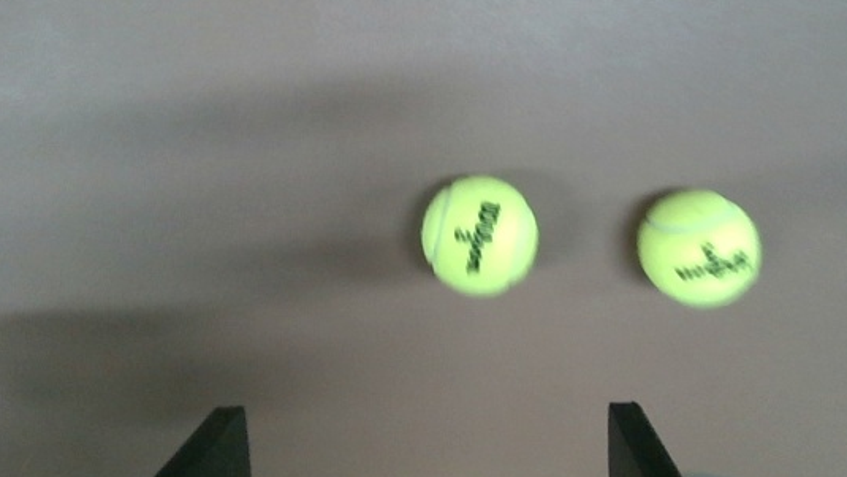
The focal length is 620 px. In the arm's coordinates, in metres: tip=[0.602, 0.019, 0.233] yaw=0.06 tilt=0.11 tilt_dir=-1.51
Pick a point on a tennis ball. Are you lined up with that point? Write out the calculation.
Tennis ball: at (482, 235)
Going straight down, the gripper lands at: (446, 229)
Error right in the picture ≈ 0.020 m
Error up in the picture ≈ -0.001 m
Picture right, in the arm's axes = (cos(yaw), sin(yaw)) = (cos(0.06), sin(0.06)) = (0.998, 0.060)
Picture up, in the arm's axes = (-sin(yaw), cos(yaw)) = (-0.060, 0.998)
Move = error right · picture right + error up · picture up = 0.020 · (0.998, 0.060) + (-0.001) · (-0.060, 0.998) = (0.020, 0.000) m
Goal = tip + move = (0.602, 0.019) + (0.020, 0.000) = (0.622, 0.019) m
Length of the move = √(0.020² + 0.000²) = 0.02000 m
Lined up (within 0.02 m)? 0.02000 ≥ 0.02, so no
